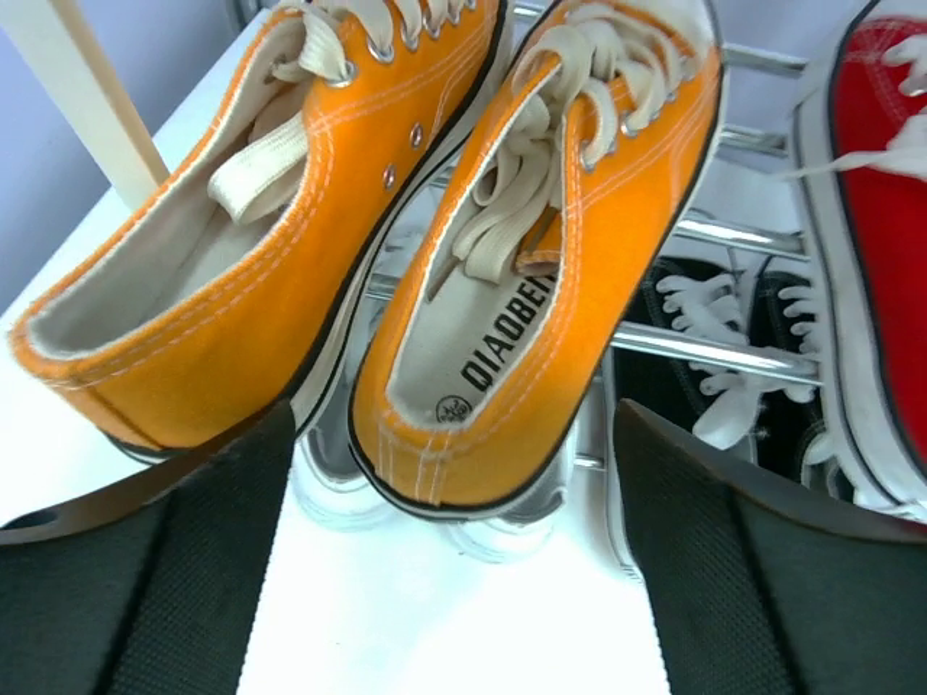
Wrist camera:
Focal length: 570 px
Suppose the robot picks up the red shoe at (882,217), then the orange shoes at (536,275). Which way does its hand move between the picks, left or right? left
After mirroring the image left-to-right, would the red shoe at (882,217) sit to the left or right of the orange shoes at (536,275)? left
